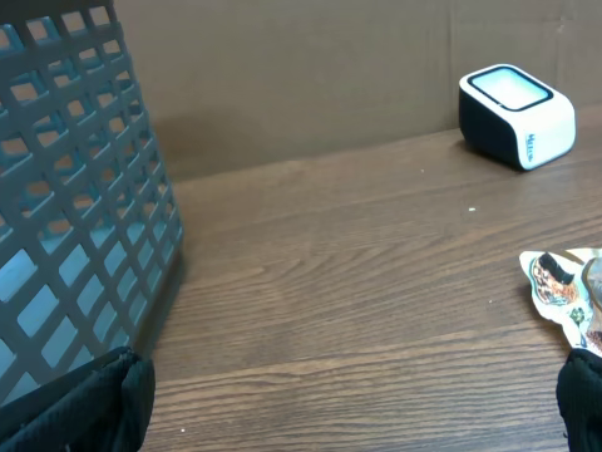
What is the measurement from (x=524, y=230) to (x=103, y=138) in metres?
0.353

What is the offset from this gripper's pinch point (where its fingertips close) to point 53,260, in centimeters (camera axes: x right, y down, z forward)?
(-13.8, -1.6, 13.2)

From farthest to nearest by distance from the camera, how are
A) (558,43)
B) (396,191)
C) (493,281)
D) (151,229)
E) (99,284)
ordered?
(558,43), (396,191), (151,229), (493,281), (99,284)

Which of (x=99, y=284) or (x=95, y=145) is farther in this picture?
(x=95, y=145)

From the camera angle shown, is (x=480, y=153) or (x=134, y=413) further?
(x=480, y=153)

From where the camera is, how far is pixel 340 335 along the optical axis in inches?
12.14

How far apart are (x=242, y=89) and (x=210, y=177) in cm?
13.8

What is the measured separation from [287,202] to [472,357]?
29.8cm

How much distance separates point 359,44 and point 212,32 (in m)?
0.191

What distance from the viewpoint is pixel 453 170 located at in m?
0.480

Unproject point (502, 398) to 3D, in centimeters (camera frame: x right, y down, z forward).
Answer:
(12.2, 10.5, 23.4)

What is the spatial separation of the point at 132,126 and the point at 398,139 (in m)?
0.379

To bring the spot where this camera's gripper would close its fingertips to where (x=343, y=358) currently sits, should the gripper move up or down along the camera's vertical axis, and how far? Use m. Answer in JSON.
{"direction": "down", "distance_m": 0.061}

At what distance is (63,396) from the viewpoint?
74 millimetres

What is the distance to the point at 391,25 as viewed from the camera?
515mm

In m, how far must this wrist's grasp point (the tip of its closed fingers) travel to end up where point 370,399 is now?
0.183

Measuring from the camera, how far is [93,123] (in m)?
0.281

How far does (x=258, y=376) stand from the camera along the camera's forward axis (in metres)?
0.296

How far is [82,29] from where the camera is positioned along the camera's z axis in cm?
28.9

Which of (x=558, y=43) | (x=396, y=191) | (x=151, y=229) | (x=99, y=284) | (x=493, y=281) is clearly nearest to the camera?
(x=99, y=284)

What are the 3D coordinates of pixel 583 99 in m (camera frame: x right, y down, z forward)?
(0.405, -0.181, 0.542)

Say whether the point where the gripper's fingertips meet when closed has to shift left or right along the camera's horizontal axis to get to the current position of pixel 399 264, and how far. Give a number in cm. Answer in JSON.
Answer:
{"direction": "right", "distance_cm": 8.0}

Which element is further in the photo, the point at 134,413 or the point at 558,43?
the point at 558,43

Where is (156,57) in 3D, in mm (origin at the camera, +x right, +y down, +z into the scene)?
(-190, -224, 561)

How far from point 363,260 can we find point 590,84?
445 mm

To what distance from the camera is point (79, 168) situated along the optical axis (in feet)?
0.860

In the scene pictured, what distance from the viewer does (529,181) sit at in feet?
1.378
